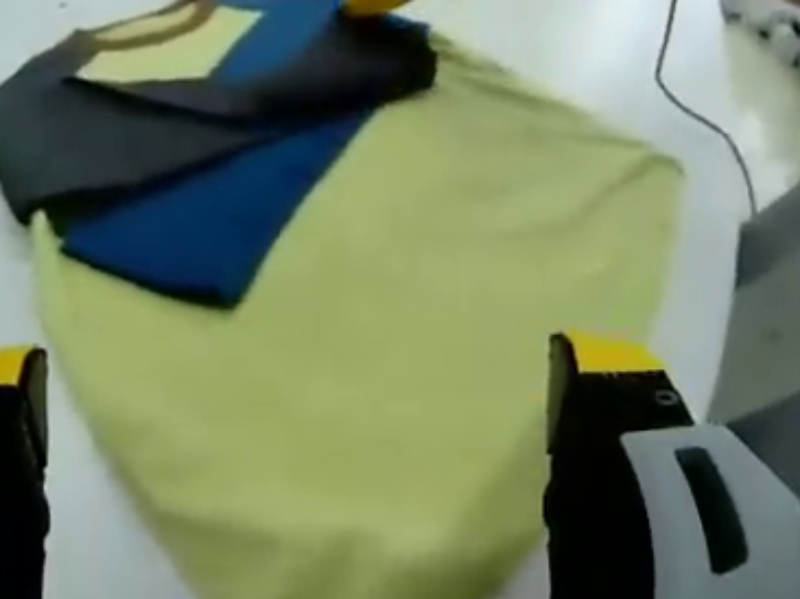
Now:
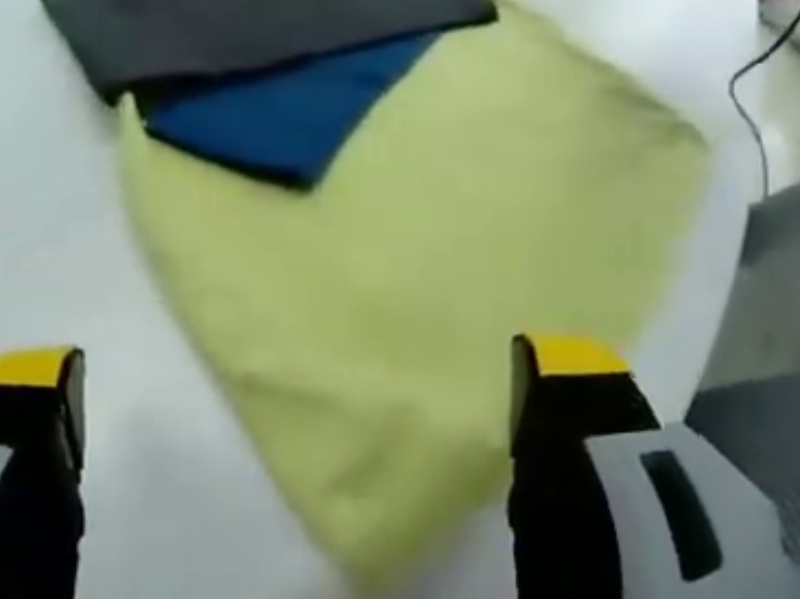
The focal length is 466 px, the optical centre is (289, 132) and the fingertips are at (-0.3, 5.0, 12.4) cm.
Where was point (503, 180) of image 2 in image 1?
[450, 263]
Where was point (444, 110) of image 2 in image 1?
[381, 193]
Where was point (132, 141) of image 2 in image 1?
[44, 265]
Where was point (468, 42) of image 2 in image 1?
[407, 109]
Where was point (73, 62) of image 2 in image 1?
out of view
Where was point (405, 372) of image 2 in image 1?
[346, 500]
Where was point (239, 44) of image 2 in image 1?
[157, 146]
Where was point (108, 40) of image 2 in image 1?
[25, 150]
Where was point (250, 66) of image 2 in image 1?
[168, 170]
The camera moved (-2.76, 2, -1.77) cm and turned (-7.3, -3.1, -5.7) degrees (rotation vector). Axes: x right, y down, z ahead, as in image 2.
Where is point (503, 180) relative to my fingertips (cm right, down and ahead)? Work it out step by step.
Match in image 1: (450, 263)
Lens distortion: too large to triangulate
Estimated depth ~ 21.8 cm
Right of the camera ~ 10.9 cm
Down from the camera ~ 2.4 cm
From the fingertips = (right, down, depth) - fingertips = (10.9, 2.4, 21.8) - (-0.3, 5.0, 12.4) = (11.2, -2.6, 9.4) cm
Would closing now pinch that exact spot? no
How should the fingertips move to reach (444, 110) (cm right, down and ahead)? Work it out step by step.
Match in image 1: (381, 193)
Lens distortion: too large to triangulate
Estimated depth ~ 25.1 cm
Right of the camera ~ 8.7 cm
Down from the camera ~ -1.2 cm
From the fingertips = (right, down, depth) - fingertips = (8.7, -1.2, 25.1) - (-0.3, 5.0, 12.4) = (9.0, -6.2, 12.7) cm
Would closing now pinch that exact spot? no
